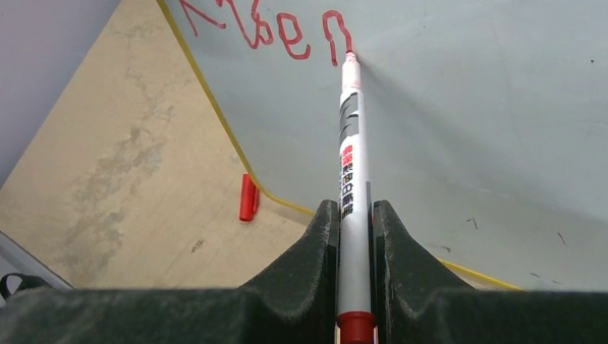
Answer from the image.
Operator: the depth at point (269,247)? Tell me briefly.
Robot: Approximately 37.5 cm.
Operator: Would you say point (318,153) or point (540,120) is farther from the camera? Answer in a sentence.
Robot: The farther one is point (318,153).
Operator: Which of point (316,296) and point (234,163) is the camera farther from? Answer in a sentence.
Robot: Point (234,163) is the farther one.
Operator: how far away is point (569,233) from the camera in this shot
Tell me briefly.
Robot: Maybe 19.6 cm.
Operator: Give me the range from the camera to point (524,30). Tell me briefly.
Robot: 14.1 cm, roughly.
